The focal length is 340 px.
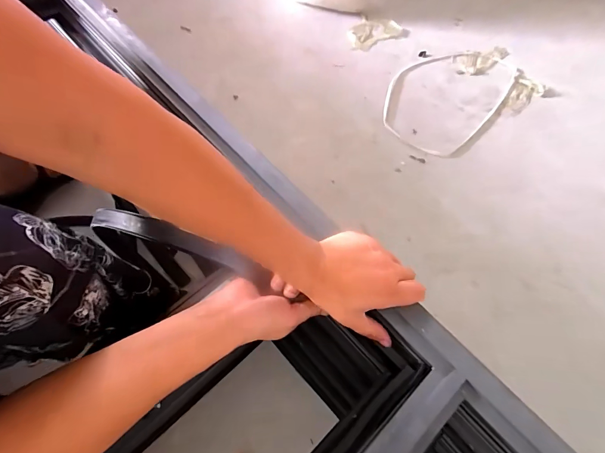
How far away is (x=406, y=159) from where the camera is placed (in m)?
0.956

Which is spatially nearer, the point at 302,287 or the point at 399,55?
the point at 302,287

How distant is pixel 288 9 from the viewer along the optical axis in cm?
130.2

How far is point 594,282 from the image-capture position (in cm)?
83.9

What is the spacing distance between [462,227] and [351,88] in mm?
546

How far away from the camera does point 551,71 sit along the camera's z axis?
3.964ft

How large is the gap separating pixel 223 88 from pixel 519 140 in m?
0.912

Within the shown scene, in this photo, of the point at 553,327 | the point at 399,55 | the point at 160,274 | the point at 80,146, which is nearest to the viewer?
the point at 80,146

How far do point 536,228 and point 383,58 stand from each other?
711 mm

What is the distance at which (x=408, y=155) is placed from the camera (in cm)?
96.4

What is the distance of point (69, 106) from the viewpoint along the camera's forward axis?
18.6 centimetres

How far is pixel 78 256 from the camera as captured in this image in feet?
0.890

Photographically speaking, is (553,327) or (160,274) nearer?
(160,274)

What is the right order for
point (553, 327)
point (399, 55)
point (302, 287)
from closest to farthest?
point (302, 287), point (553, 327), point (399, 55)

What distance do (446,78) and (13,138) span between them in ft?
4.064

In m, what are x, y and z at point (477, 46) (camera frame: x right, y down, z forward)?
(0.623, -0.642, 1.221)

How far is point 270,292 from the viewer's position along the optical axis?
37.8 centimetres

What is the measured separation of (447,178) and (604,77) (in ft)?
2.557

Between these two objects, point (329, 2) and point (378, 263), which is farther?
point (329, 2)

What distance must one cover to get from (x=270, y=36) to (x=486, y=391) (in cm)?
116.5

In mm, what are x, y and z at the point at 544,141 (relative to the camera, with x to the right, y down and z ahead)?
(730, -256, 1047)

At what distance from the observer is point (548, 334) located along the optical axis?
31.94 inches

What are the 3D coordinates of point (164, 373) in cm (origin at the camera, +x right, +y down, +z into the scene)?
(-12.5, 13.3, 30.4)
